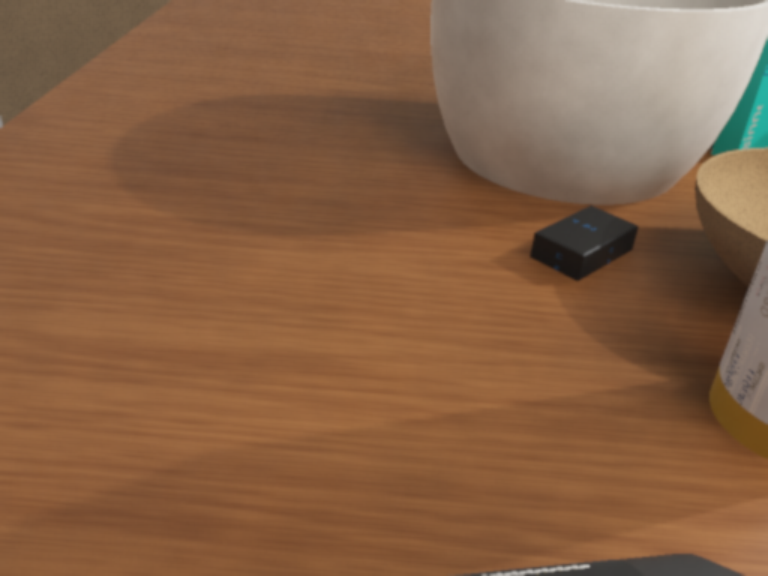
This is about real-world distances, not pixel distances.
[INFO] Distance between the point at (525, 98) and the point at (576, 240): 9.1 cm
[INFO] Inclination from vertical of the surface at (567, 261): 0°
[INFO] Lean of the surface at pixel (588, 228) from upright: 90°
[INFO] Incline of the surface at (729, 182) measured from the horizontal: 63°
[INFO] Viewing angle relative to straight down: 57°
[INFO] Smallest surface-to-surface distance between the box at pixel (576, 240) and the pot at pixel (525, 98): 2.5 cm
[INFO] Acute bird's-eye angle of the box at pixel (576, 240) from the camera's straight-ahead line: 44°
